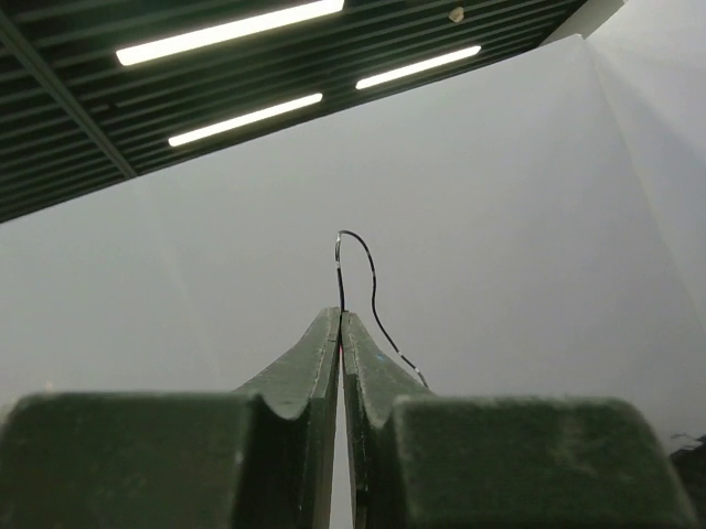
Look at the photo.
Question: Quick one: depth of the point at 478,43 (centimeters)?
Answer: 356.6 centimeters.

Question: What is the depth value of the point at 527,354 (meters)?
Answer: 0.719 meters.

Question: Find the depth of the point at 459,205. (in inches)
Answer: 28.4 inches.

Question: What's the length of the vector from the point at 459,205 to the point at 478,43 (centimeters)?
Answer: 347.4 centimeters.

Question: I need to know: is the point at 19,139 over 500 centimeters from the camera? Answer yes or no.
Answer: No.

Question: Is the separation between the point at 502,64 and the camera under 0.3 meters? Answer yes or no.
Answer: No.

